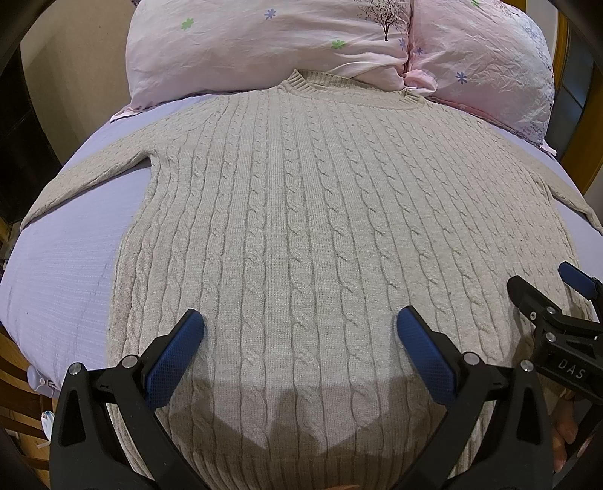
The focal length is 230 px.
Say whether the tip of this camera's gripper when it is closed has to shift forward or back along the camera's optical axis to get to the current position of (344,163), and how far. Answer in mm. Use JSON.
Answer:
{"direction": "forward", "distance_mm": 46}

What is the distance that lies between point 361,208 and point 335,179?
32 millimetres

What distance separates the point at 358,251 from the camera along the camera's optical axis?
0.129 m

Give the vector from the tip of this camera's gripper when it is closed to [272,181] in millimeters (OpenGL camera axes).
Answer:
(-21, 81, -33)

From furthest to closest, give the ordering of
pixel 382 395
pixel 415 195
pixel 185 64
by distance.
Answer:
1. pixel 185 64
2. pixel 415 195
3. pixel 382 395

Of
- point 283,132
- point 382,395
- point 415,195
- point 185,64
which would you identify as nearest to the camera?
point 382,395

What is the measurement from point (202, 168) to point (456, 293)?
0.204 meters

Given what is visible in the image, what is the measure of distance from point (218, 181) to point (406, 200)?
14.0cm

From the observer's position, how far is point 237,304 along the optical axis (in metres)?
0.113

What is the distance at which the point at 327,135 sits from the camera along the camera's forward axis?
0.663ft

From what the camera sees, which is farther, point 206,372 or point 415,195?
point 415,195

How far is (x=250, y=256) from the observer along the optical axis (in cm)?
12.8

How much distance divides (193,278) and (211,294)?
0.016m

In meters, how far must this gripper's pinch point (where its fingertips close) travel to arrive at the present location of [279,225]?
0.050

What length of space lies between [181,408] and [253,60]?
42.8cm

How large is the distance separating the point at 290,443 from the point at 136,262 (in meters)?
0.135

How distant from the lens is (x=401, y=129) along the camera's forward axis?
0.720ft

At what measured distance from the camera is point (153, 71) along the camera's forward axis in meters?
0.273

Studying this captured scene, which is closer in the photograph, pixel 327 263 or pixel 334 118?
pixel 327 263

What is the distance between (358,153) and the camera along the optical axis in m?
0.185

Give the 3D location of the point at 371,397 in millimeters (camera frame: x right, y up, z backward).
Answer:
(32, -68, -86)

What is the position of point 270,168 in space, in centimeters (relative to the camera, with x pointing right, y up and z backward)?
(-2.4, 6.0, -17.2)

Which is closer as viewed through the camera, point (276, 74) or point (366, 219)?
point (366, 219)

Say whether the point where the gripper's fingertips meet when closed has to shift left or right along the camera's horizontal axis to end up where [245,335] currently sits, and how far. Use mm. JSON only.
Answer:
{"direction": "left", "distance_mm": 27}

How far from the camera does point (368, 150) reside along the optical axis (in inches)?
7.43

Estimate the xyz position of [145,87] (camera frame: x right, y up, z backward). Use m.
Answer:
(-0.300, 0.304, -0.289)

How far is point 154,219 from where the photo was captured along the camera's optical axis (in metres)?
0.142
